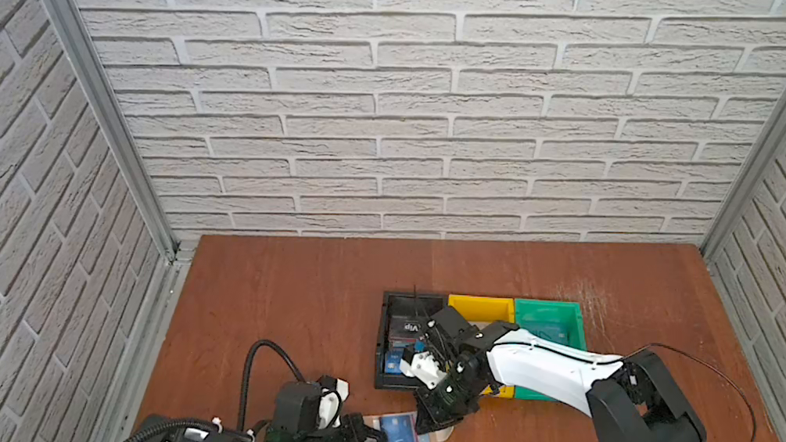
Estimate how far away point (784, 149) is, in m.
1.051
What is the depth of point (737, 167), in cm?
113.7
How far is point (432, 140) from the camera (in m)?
1.088
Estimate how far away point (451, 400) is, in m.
0.855
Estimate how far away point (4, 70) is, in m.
0.764
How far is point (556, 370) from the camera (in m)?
0.642
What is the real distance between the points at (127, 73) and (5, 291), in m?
0.437
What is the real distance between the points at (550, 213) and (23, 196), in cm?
95.0
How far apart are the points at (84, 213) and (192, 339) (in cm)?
28.5
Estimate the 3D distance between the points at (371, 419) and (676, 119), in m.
0.791
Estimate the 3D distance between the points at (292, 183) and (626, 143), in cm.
66.9
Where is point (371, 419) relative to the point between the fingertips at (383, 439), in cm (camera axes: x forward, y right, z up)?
3.2, -2.2, 2.6
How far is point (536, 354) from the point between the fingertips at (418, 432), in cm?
34.8
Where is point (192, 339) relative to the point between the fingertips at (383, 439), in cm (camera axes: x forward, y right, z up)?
13.9, -37.1, 15.8
